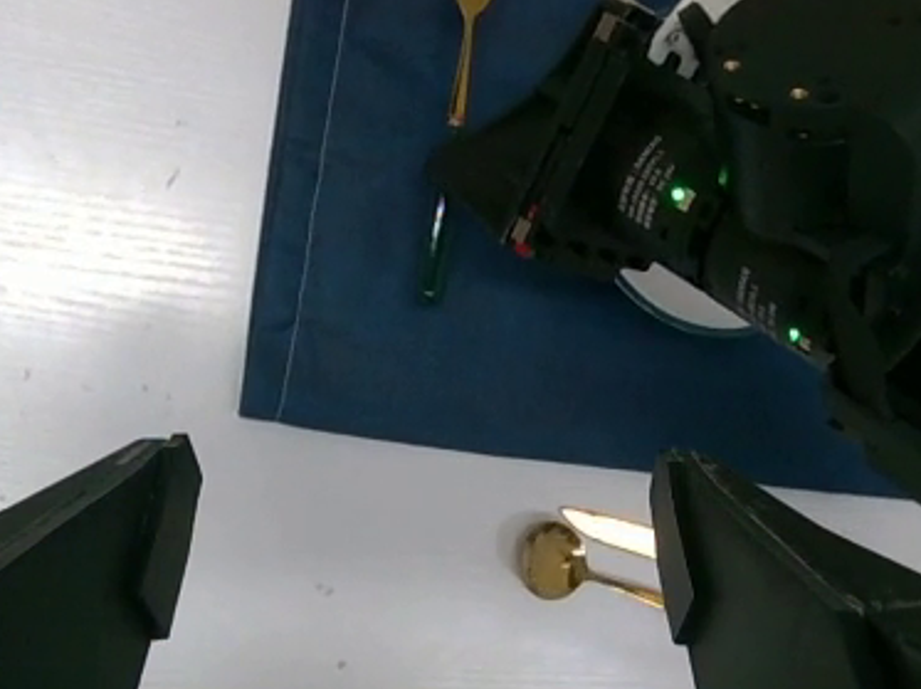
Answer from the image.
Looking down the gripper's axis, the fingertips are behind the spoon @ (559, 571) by 157 mm.
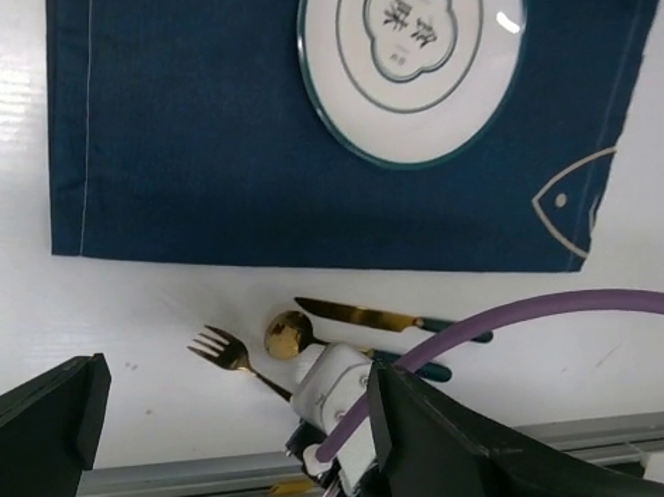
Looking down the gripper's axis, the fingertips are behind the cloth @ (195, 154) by 229 mm.
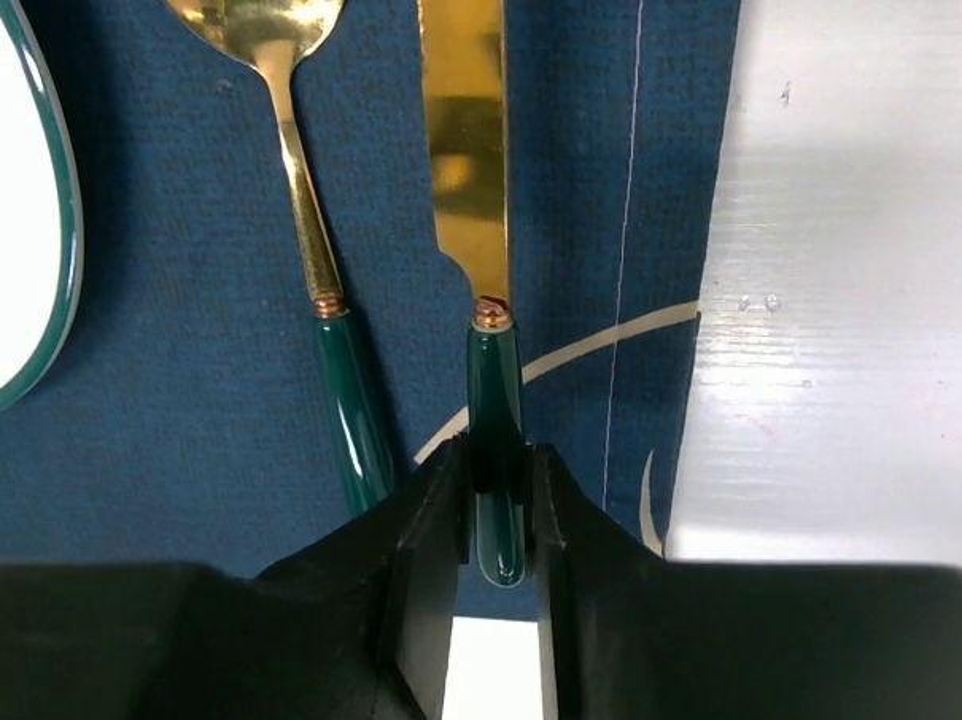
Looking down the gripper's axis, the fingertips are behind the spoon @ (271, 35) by 56 mm.
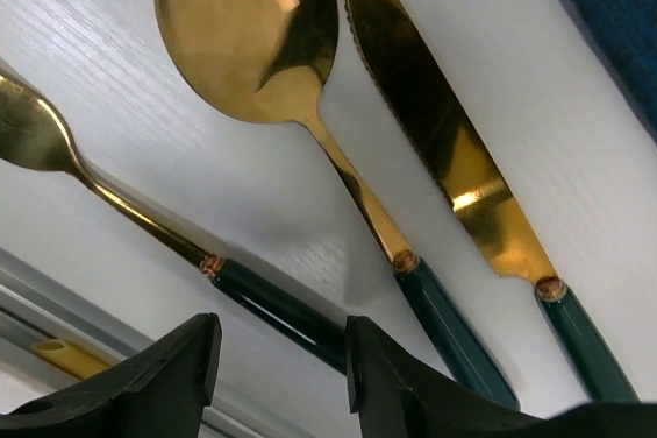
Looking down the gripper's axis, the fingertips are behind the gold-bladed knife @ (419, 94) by 27 mm.
